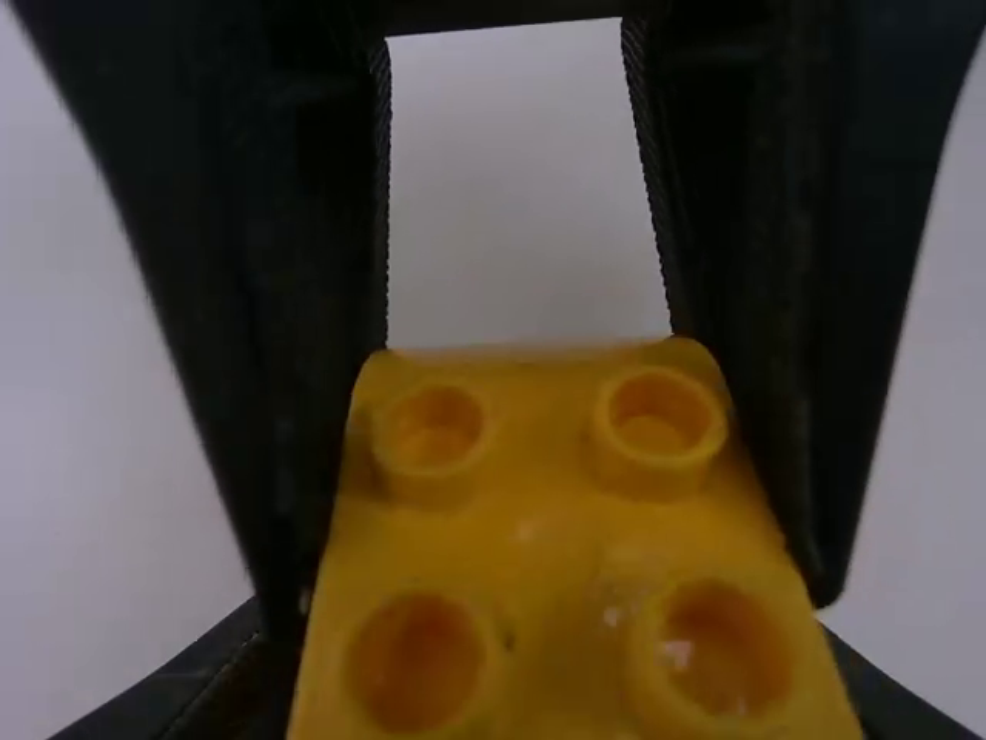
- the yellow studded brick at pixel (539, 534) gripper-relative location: right: 0 centimetres; up: 4 centimetres; back: 3 centimetres
